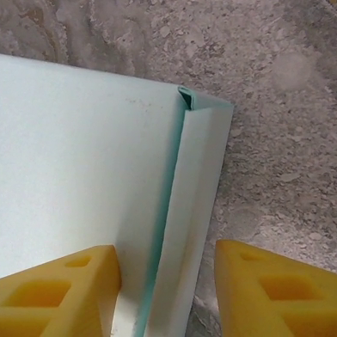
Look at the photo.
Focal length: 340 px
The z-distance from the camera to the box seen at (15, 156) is eleven centimetres.
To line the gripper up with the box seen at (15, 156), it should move five centimetres to the left and two centimetres up.
